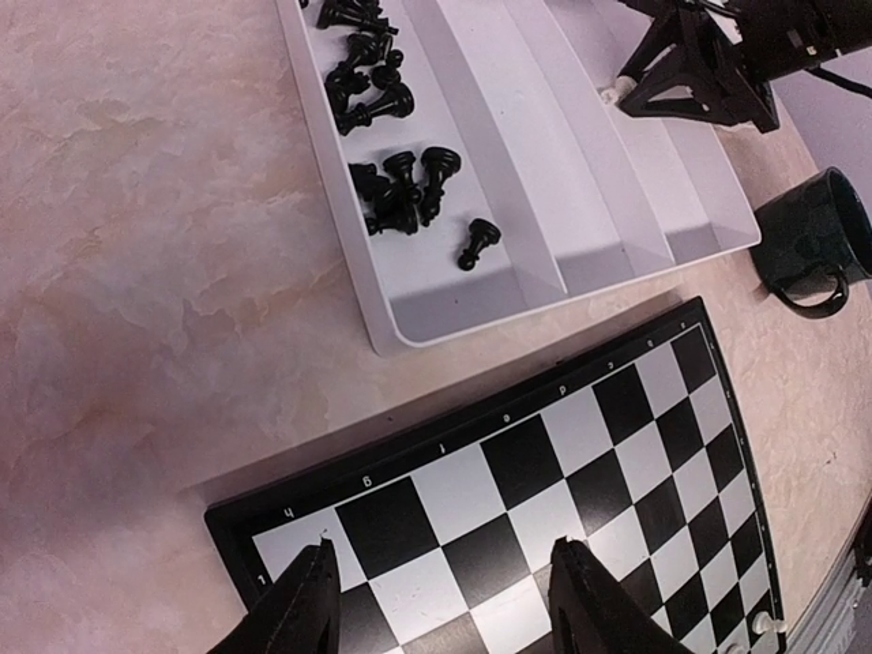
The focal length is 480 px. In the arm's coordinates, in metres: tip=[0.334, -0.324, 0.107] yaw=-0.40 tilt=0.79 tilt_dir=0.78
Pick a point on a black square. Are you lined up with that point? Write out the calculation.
Black square: at (386, 523)
Going straight down, the gripper lands at: (364, 520)
Error right in the image: about 0.008 m
Error up in the image: about -0.002 m
Image right, in the arm's axes = (cos(yaw), sin(yaw)) = (cos(-0.40), sin(-0.40)) = (0.921, -0.389)
Image up, in the arm's axes = (-sin(yaw), cos(yaw)) = (0.389, 0.921)
Move = error right * image right + error up * image up = 0.008 * (0.921, -0.389) + (-0.002) * (0.389, 0.921) = (0.007, -0.005) m
New position = tip + move = (0.334, -0.324) + (0.007, -0.005) = (0.341, -0.329) m
Distance to move = sqrt(0.007^2 + (-0.005)^2) = 0.009 m
Lined up (within 0.02 m)? 0.009 < 0.02, so yes
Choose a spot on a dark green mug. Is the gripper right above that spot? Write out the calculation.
Dark green mug: at (815, 248)
Going straight down, the gripper lands at: (364, 520)
Error right in the image: about 0.298 m
Error up in the image: about 0.140 m
Image right, in the arm's axes = (cos(yaw), sin(yaw)) = (cos(-0.40), sin(-0.40)) = (0.921, -0.389)
Image up, in the arm's axes = (-sin(yaw), cos(yaw)) = (0.389, 0.921)
Move = error right * image right + error up * image up = 0.298 * (0.921, -0.389) + 0.140 * (0.389, 0.921) = (0.329, 0.013) m
New position = tip + move = (0.334, -0.324) + (0.329, 0.013) = (0.663, -0.311) m
Distance to move = sqrt(0.329^2 + 0.013^2) = 0.329 m
Lined up (within 0.02 m)? 0.329 >= 0.02, so no
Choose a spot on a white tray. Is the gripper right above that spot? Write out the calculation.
White tray: at (604, 198)
Going straight down, the gripper lands at: (364, 520)
Error right in the image: about 0.140 m
Error up in the image: about 0.165 m
Image right, in the arm's axes = (cos(yaw), sin(yaw)) = (cos(-0.40), sin(-0.40)) = (0.921, -0.389)
Image up, in the arm's axes = (-sin(yaw), cos(yaw)) = (0.389, 0.921)
Move = error right * image right + error up * image up = 0.140 * (0.921, -0.389) + 0.165 * (0.389, 0.921) = (0.193, 0.098) m
New position = tip + move = (0.334, -0.324) + (0.193, 0.098) = (0.527, -0.226) m
Distance to move = sqrt(0.193^2 + 0.098^2) = 0.216 m
Lined up (within 0.02 m)? 0.216 >= 0.02, so no
